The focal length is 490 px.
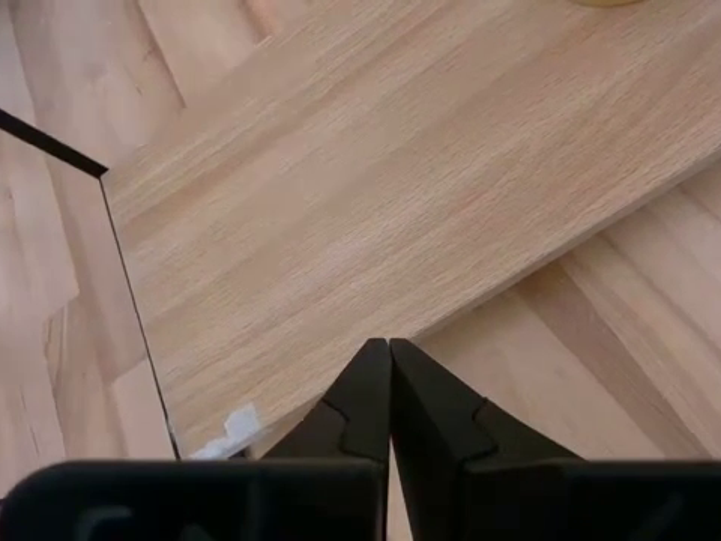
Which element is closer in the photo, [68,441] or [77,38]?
[68,441]

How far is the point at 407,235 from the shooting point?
219 mm

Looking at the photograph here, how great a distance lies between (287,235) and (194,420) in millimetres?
101

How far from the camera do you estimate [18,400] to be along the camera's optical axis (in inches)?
14.16

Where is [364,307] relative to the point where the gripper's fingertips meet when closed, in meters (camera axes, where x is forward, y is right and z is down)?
(0.108, -0.006, -0.003)

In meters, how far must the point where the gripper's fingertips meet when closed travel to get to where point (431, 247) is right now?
0.11

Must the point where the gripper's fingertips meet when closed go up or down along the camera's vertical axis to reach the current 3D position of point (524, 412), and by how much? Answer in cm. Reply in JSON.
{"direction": "down", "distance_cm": 4.6}

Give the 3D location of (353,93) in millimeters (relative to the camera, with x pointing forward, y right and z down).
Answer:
(251, -4, -91)

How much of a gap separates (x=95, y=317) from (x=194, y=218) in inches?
5.69

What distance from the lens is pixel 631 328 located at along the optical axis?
0.709 ft

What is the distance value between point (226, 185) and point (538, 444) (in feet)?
0.78

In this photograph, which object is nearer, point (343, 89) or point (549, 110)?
point (549, 110)

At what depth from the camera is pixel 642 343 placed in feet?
0.70

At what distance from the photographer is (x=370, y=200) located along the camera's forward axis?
0.757 feet

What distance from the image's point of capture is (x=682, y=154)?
186 millimetres

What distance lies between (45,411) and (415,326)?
0.30 meters

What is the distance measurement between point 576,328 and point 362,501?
0.699 feet

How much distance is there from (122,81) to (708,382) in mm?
456

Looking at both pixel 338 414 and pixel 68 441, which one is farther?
pixel 68 441

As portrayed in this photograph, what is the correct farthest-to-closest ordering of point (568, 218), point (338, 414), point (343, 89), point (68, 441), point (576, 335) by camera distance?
point (68, 441) → point (343, 89) → point (576, 335) → point (568, 218) → point (338, 414)

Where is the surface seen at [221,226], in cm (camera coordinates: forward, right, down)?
(26.1, -7.5, -2.4)

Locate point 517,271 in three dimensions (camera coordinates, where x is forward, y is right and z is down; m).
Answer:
(0.197, 0.063, 0.000)

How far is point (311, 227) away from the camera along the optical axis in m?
0.24

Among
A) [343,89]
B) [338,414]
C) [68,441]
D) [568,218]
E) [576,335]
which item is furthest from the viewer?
[68,441]

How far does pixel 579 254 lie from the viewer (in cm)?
23.2

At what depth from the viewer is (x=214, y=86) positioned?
293mm

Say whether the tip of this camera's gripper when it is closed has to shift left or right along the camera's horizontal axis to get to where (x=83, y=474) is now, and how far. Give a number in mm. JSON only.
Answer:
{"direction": "left", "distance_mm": 28}
